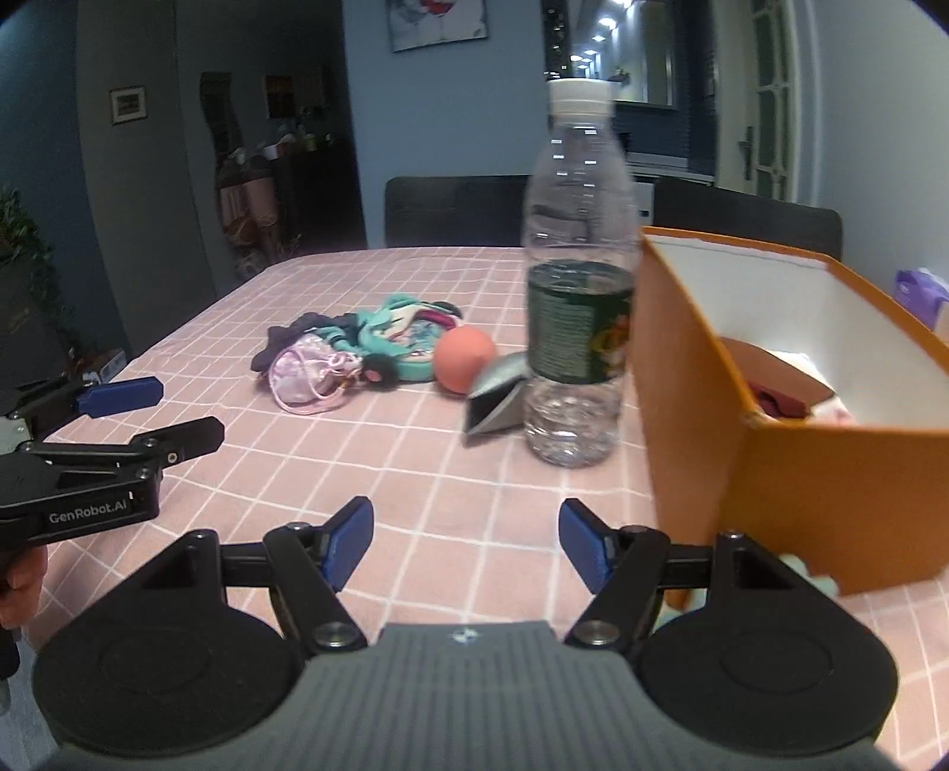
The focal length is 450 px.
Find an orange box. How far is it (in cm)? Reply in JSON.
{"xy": [789, 487], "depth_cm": 12.3}
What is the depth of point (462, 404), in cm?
33.5
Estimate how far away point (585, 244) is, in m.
0.193
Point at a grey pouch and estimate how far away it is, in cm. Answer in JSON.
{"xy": [496, 404], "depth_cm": 28.5}
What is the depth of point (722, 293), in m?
0.359
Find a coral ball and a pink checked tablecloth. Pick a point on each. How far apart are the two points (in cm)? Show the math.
Coral ball: at (464, 359), depth ≈ 31.9 cm
Pink checked tablecloth: at (416, 451), depth ≈ 29.3 cm
Gap across the image ≈ 7.1 cm
Depth gap = 31.9 − 29.3 = 2.6 cm
Total distance = √(gap across the image² + depth gap²) = √(7.1² + 2.6²) = 7.6 cm
